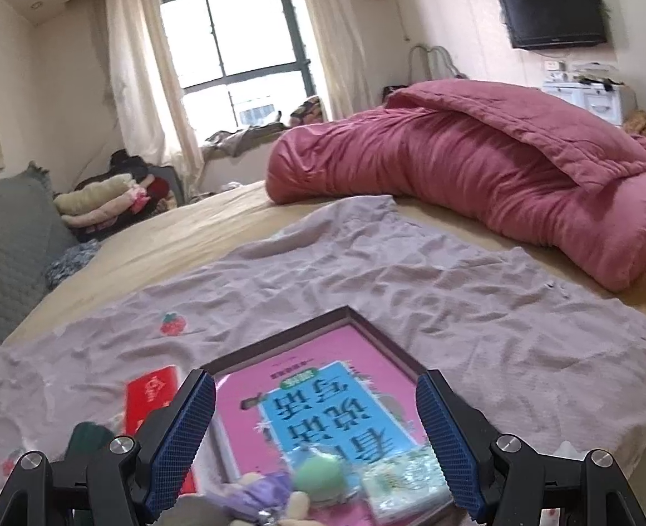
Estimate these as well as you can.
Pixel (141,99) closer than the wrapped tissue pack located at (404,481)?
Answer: No.
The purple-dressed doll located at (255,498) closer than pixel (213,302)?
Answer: Yes.
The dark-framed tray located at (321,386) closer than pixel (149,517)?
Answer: No.
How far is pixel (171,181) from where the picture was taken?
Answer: Close to 253.1 centimeters.
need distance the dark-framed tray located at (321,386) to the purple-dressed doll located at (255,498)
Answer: My estimate is 17.9 centimeters.
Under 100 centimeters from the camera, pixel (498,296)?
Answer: Yes.
